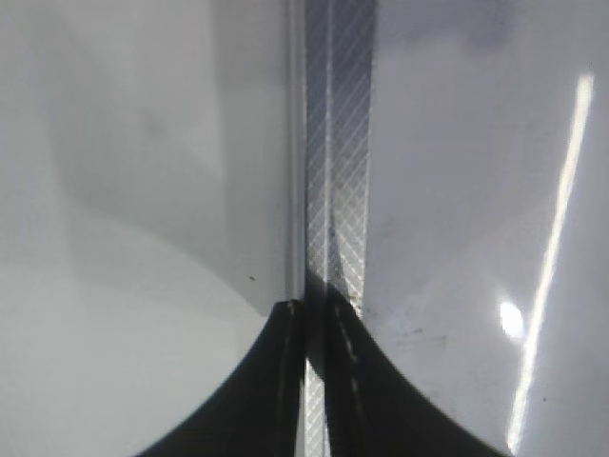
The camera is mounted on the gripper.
**Question:** In the wrist image, what vertical offset does the silver frame rail at (338, 143) have from the end effector's pointing axis?
**Answer:** A correction of 5.0 cm up.

**Question:** what's the side-to-side gap from the fingers to the silver frame rail at (338, 143)
**Answer:** 0.6 cm to the right or so.

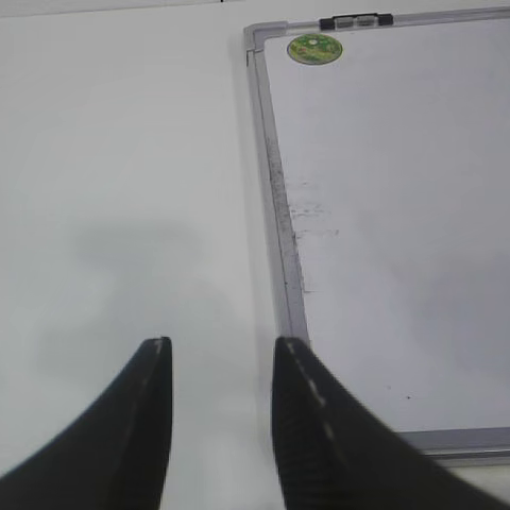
**Question:** what's the side-to-side gap from the fingers to the blackboard at (282, 228)
**Answer:** 5.0 cm to the right or so.

